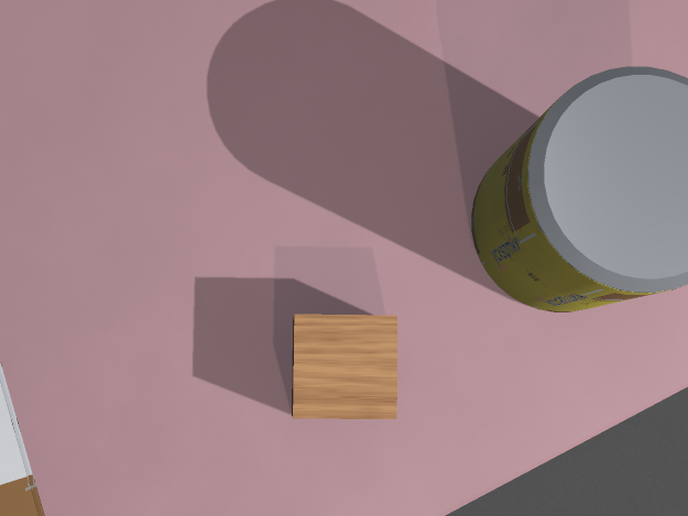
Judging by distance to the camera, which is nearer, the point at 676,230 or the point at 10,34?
the point at 676,230

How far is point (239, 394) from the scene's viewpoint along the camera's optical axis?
43.1cm

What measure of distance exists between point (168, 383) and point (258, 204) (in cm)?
8.2

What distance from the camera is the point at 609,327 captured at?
44.3 cm

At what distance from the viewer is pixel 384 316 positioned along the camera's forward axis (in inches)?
15.71

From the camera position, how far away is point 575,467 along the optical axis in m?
1.370

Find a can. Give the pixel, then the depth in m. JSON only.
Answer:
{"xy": [614, 194], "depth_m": 0.336}

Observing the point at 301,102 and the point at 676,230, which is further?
the point at 301,102

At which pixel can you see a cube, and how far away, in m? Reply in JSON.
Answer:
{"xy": [345, 366], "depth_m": 0.396}

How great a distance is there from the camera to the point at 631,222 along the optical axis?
336mm

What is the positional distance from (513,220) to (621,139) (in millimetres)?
48

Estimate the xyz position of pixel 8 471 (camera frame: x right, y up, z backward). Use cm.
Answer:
(-13.0, -8.3, -41.2)

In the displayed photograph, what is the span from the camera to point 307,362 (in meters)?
0.395

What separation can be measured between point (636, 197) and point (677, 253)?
2.2 centimetres

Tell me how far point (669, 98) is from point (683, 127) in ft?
0.033

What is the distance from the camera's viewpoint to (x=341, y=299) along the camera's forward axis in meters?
0.438

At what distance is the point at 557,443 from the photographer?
436 millimetres

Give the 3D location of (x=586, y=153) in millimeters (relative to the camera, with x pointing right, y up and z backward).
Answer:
(77, 33, -337)
